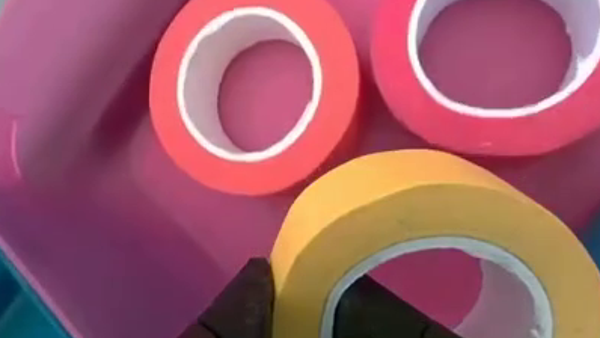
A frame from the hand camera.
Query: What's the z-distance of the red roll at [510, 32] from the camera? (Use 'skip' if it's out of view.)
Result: around 5.6 inches
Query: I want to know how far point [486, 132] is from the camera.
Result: around 4.7 inches
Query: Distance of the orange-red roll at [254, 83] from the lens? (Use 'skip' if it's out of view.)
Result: around 6.2 inches
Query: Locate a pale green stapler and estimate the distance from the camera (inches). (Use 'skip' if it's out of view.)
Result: skip
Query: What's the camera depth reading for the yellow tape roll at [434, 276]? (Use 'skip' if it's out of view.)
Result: around 5.6 inches
